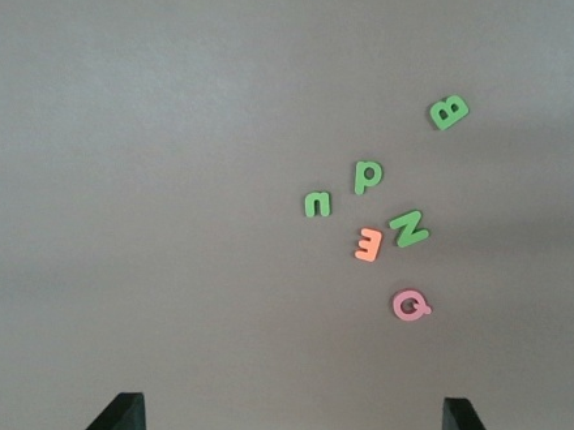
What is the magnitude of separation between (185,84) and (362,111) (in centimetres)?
17.0

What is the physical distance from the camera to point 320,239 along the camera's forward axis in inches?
20.13

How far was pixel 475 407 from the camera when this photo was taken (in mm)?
530

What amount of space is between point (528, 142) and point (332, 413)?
0.351 metres

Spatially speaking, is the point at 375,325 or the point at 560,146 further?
the point at 375,325

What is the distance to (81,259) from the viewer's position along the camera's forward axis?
1.776 ft

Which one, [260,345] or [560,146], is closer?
[560,146]

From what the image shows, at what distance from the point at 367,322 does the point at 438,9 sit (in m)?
0.313

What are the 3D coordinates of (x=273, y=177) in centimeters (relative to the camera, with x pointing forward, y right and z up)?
(50.4, -1.2, 3.6)

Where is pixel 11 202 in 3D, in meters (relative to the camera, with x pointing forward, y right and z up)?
(0.537, -0.280, 0.012)

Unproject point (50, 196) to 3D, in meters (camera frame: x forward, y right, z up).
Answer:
(0.531, -0.238, 0.019)

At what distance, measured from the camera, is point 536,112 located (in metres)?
0.464

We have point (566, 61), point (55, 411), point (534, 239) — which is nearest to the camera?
point (566, 61)

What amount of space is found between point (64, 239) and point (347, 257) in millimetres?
292

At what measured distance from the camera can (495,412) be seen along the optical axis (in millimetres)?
529

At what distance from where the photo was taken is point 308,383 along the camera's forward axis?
544 mm

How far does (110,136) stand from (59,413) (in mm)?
321

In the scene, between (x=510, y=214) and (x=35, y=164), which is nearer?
(x=510, y=214)

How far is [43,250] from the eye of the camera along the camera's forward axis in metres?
0.543

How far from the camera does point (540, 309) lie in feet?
1.643

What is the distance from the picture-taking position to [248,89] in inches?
19.28

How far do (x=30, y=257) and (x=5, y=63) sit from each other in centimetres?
19.4

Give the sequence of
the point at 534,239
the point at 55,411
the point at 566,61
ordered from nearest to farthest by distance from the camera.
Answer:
the point at 566,61 < the point at 534,239 < the point at 55,411
